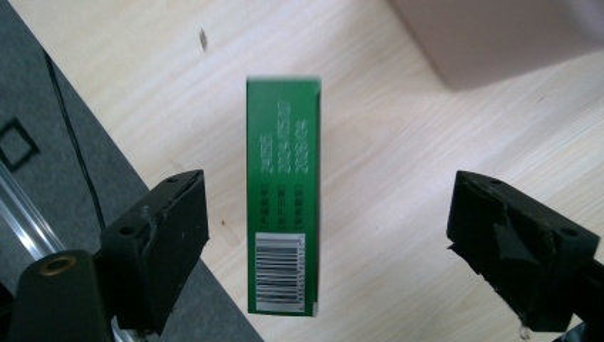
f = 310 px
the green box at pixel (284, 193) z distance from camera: 11.8cm
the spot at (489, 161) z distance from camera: 25.6cm
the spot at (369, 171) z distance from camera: 25.9cm
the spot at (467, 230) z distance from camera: 9.0cm
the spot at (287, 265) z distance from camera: 12.0cm
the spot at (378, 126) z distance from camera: 25.6cm
